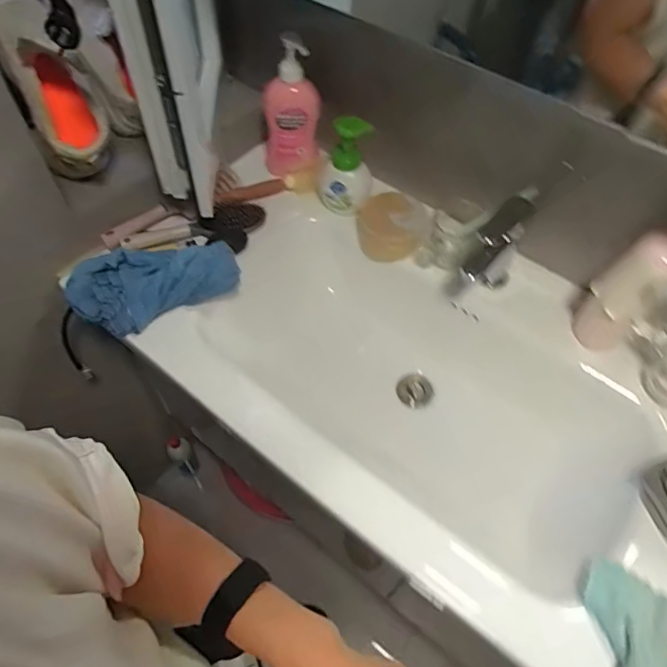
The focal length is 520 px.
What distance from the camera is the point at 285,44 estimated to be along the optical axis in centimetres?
73.5

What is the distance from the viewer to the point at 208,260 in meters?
0.741

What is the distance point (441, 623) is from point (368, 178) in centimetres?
97.2

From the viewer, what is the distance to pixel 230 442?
118.9 centimetres

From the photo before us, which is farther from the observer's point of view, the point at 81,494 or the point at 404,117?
the point at 404,117

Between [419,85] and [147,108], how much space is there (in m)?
0.401

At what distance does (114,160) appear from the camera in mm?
778

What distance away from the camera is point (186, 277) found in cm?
72.3

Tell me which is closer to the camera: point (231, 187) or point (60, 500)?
point (60, 500)

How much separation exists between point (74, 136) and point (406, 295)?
55.4cm

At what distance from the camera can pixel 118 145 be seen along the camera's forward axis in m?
0.840

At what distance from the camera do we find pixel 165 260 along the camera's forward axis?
2.404ft

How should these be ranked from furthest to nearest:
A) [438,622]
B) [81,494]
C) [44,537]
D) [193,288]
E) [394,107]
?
[438,622], [394,107], [193,288], [81,494], [44,537]

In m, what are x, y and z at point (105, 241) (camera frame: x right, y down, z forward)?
(-0.346, -0.140, 0.785)

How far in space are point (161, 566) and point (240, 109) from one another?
2.471 feet

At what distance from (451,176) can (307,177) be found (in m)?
0.302

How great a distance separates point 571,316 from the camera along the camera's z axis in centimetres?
77.5

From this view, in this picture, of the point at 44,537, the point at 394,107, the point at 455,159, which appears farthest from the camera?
the point at 455,159

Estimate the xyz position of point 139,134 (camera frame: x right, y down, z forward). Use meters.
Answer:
(-0.313, -0.321, 0.835)

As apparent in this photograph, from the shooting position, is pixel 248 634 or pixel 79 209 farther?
pixel 79 209

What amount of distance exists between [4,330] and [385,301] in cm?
59.4

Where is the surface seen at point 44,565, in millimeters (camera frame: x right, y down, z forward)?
(-128, 103, 230)

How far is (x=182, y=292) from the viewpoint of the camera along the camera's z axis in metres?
0.735
